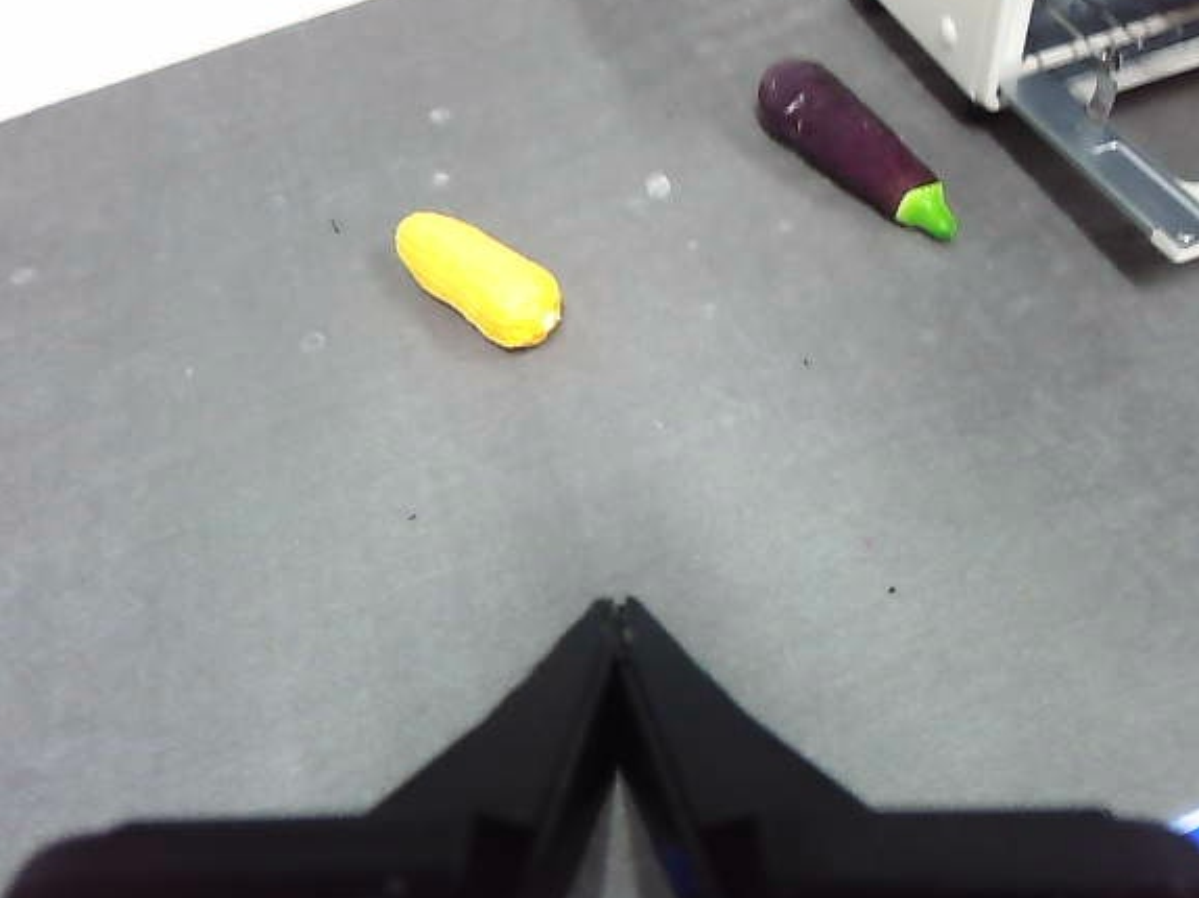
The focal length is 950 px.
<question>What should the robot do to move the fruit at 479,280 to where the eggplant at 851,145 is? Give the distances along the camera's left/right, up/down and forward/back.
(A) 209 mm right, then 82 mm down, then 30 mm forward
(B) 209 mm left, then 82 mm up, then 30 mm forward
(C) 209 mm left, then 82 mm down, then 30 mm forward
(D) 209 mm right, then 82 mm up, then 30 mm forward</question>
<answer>D</answer>
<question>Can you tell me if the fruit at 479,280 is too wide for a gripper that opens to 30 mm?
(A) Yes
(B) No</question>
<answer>A</answer>
